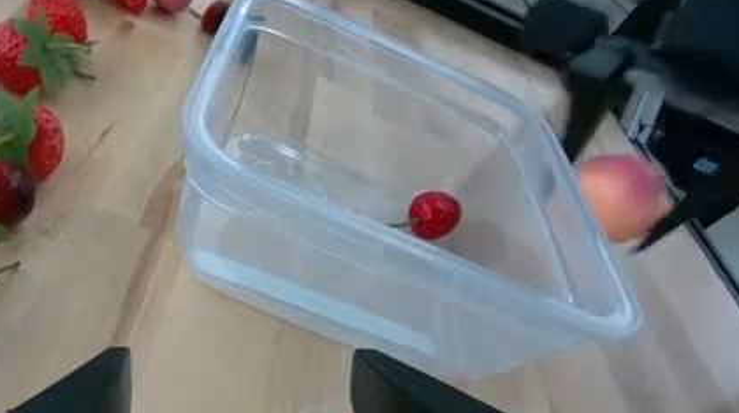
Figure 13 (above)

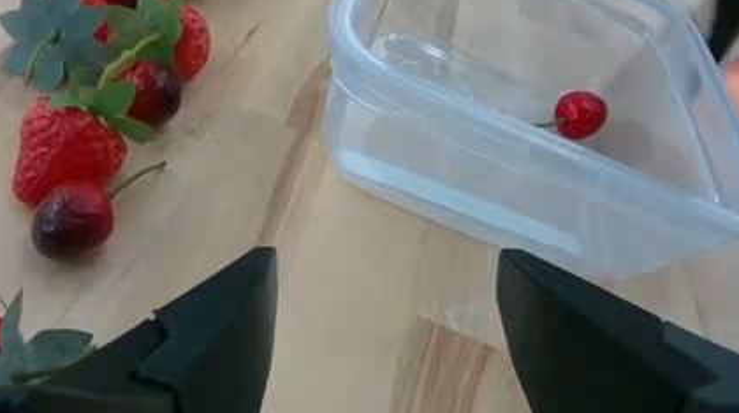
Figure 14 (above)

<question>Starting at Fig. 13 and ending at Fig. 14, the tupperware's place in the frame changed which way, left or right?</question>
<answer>right</answer>
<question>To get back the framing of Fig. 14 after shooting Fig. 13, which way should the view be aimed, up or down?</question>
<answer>down</answer>
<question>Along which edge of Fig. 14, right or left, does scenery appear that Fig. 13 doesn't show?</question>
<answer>left</answer>
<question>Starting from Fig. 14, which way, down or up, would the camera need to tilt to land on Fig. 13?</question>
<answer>up</answer>
